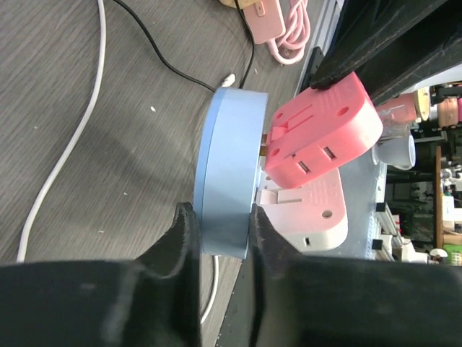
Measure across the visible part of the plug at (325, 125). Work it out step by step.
True span ≈ 5.1 cm
Edge pixels: (266, 156), (371, 103)
Span in pixels = sqrt((371 - 266)^2 + (156 - 103)^2) = 118 px
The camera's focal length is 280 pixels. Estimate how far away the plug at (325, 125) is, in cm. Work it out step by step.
Depth = focal length * true span / span in pixels = 280 * 5.1 / 118 = 12.1 cm
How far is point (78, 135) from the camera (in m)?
0.205
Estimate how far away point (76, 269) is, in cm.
3.3
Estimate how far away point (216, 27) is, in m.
0.329
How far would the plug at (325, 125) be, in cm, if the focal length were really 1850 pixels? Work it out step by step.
Depth = focal length * true span / span in pixels = 1850 * 5.1 / 118 = 80.0 cm
